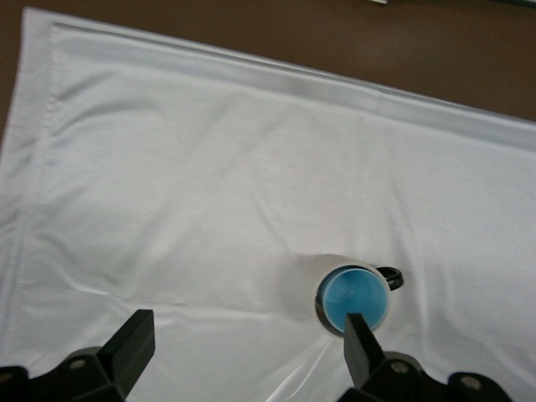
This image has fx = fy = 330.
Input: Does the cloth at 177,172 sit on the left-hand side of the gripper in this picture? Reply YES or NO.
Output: YES.
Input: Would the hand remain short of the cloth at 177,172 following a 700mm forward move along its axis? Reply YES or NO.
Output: NO.
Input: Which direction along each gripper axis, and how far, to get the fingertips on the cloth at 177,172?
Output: Left 119mm; up 82mm; forward 293mm.
